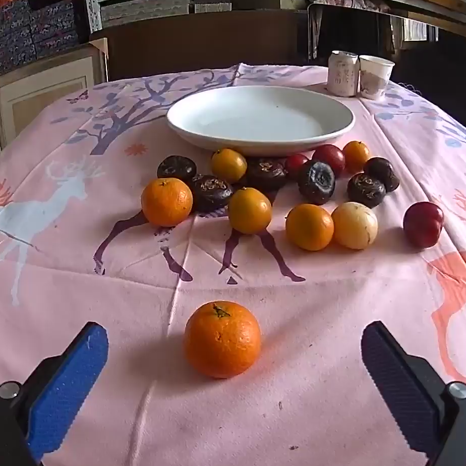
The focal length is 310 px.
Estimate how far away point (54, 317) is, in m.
0.21
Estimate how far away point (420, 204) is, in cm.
23.9
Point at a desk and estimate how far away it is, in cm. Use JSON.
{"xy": [289, 412], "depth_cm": 15.2}
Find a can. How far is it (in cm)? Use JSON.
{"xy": [343, 72], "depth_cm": 52.2}
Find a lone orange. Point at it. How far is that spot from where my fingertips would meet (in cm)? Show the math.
Where the fingertips would meet: pixel (233, 320), depth ≈ 13.1 cm
Lone orange: pixel (222, 338), depth ≈ 15.9 cm
Forward = object depth - fingertip depth = 15.9 - 13.1 = 2.8 cm
Right of the fingertips ≈ -0.6 cm
Down from the fingertips ≈ 1.8 cm
Distance = sqrt(forward^2 + right^2 + down^2) = sqrt(2.8^2 + (-0.6)^2 + 1.8^2) = 3.4 cm
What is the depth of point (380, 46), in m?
2.12
